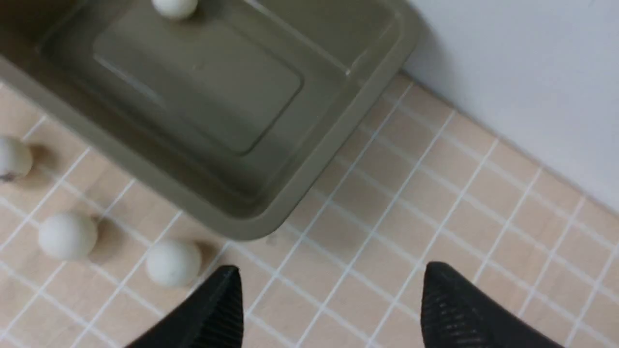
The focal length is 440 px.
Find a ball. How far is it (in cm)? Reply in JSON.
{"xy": [67, 231], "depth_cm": 32.8}
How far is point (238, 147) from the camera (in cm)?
39.1
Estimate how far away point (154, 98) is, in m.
0.39
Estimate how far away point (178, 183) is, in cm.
29.1
